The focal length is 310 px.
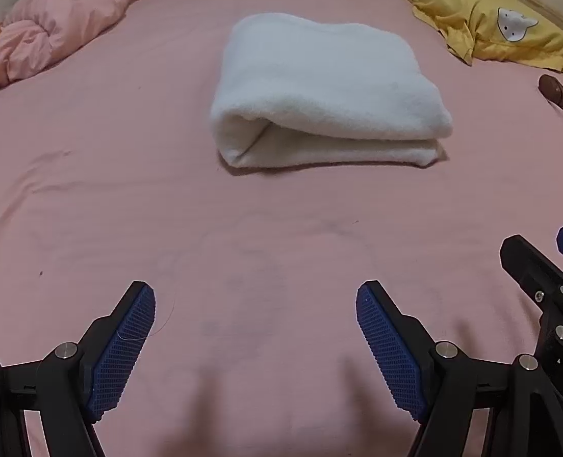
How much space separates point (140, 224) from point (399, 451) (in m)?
0.27

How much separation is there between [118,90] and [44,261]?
298 millimetres

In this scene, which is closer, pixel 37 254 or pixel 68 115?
pixel 37 254

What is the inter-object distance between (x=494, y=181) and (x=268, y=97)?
0.25 metres

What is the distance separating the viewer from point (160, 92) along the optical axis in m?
0.38

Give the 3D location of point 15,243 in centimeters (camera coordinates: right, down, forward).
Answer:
(-27.3, 2.3, 23.9)

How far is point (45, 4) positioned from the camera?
1.523 feet

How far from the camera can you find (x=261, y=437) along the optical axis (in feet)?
0.52

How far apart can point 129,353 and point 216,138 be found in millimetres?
221

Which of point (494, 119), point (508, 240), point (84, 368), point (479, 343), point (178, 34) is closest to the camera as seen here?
point (84, 368)

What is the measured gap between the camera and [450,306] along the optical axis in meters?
0.20

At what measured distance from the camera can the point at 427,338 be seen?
3.20 inches

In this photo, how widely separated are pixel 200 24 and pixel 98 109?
330 millimetres

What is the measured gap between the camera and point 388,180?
0.907 ft

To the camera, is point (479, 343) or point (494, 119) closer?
point (479, 343)

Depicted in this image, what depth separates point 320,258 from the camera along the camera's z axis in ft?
0.77

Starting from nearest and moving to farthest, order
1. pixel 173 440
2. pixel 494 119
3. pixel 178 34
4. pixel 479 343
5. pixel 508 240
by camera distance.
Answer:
1. pixel 508 240
2. pixel 173 440
3. pixel 479 343
4. pixel 494 119
5. pixel 178 34

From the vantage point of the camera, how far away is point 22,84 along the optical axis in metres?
0.47

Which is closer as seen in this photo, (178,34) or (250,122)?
(250,122)

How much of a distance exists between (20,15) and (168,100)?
0.76 m

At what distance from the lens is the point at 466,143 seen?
30.7cm

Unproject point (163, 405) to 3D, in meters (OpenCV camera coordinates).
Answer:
(-0.072, 0.116, 0.169)

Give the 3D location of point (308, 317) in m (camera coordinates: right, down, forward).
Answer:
(0.019, 0.060, 0.207)
